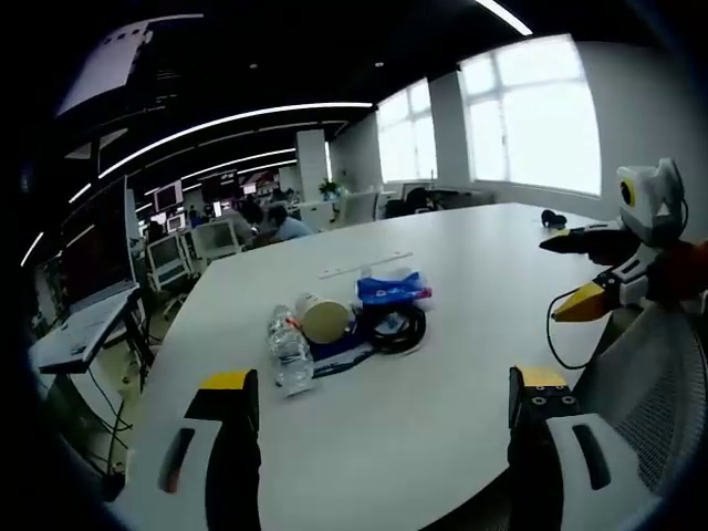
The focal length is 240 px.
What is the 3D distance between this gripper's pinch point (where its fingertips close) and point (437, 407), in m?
0.165

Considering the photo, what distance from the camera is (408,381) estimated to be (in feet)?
0.905

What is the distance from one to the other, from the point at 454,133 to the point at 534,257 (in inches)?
111.30

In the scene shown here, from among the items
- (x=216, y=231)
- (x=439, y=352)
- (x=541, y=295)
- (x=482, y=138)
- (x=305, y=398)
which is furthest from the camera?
(x=482, y=138)

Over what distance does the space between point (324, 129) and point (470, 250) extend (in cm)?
604.4

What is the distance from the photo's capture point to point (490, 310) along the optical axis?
0.394 metres

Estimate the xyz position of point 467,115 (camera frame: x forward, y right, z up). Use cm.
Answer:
(236.6, 118.8, 203.5)

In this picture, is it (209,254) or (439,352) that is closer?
(439,352)

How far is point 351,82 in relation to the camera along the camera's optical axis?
10.173 ft

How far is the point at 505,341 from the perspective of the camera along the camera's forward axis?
31.2cm

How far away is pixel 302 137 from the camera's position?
4.869 m

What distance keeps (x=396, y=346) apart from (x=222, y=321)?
396mm

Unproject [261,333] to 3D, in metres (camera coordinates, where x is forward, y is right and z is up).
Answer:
(0.397, -0.216, -0.115)

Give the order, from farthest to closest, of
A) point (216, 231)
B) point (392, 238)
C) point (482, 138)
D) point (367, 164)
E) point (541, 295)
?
point (367, 164) → point (482, 138) → point (216, 231) → point (392, 238) → point (541, 295)

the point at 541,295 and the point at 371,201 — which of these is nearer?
the point at 541,295

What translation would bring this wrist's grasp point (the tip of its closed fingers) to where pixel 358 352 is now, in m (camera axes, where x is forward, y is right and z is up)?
(0.203, -0.022, -0.065)

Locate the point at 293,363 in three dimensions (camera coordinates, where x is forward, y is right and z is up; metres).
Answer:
(0.284, -0.110, -0.121)

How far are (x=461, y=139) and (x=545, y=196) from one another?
1.352m

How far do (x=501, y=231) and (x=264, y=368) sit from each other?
0.967 metres

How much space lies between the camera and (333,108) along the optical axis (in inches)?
164.95

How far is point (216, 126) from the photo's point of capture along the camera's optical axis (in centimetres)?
324.0

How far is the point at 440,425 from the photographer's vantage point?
0.207 m

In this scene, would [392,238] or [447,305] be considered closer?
[447,305]

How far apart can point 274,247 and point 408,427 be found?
3.273ft

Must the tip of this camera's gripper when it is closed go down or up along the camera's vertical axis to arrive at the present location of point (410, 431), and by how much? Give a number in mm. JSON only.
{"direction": "down", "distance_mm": 118}

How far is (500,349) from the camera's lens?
0.299 m

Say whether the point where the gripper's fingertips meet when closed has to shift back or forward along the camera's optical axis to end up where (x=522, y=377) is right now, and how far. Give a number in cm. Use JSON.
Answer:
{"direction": "back", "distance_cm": 4.4}
